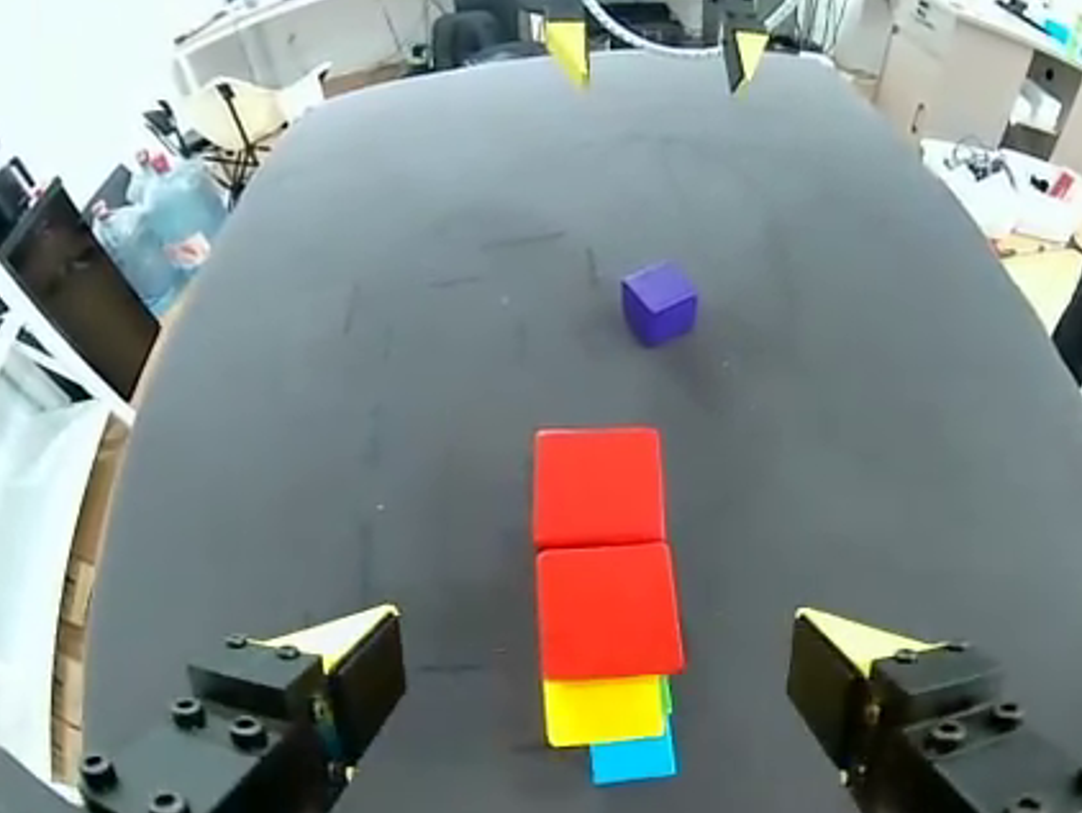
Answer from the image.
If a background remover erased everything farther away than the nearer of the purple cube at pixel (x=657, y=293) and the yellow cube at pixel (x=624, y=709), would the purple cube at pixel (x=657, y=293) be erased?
Yes
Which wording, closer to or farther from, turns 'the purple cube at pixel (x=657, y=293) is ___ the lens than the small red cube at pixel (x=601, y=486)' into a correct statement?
Farther from
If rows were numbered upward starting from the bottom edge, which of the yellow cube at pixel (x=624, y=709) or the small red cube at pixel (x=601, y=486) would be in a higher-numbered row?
The small red cube
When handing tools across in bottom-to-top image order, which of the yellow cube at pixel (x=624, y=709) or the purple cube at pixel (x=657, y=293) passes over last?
The purple cube
